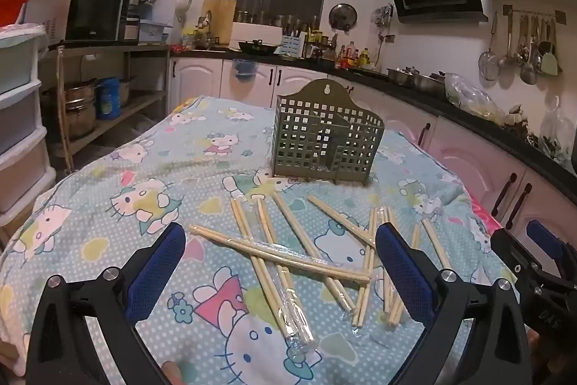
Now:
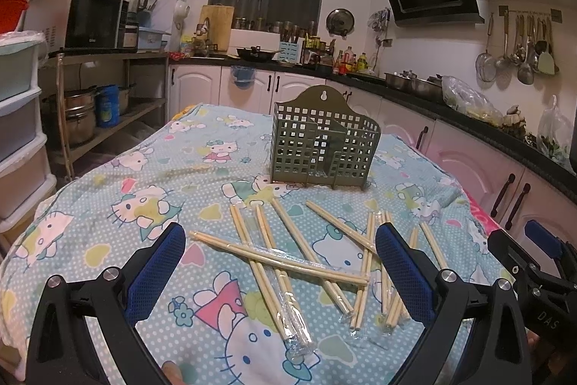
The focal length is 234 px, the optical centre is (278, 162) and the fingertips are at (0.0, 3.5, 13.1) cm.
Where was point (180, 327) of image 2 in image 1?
[179, 324]
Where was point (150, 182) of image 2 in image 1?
[150, 175]
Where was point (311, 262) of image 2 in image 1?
[313, 258]
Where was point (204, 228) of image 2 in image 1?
[204, 222]
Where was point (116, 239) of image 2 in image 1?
[115, 233]
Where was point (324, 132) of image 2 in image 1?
[327, 126]
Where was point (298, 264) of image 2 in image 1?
[300, 260]
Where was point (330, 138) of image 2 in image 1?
[333, 132]
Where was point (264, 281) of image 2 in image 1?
[266, 277]
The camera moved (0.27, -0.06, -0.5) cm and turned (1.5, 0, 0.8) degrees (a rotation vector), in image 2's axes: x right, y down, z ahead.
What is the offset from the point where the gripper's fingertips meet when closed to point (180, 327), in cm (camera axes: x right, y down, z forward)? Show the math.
Match in image 1: (179, 324)
Lens distortion: too large to triangulate
Depth ≈ 13.8 cm
Right of the camera ≈ -7.8 cm
Down from the camera ≈ 13.0 cm
Offset = (right, down, depth) - fingertips = (-7.8, 13.0, 13.8) - (0.0, 3.5, 13.1) = (-7.8, 9.5, 0.7) cm
Between the fingers? no
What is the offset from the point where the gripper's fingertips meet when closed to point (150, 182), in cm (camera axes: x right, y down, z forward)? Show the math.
Match in image 1: (150, 175)
Lens distortion: too large to triangulate
Depth ≈ 31.4 cm
Right of the camera ≈ -19.3 cm
Down from the camera ≈ 3.0 cm
Offset = (right, down, depth) - fingertips = (-19.3, 3.0, 31.4) - (0.0, 3.5, 13.1) = (-19.3, -0.5, 18.3) cm
Between the fingers? no
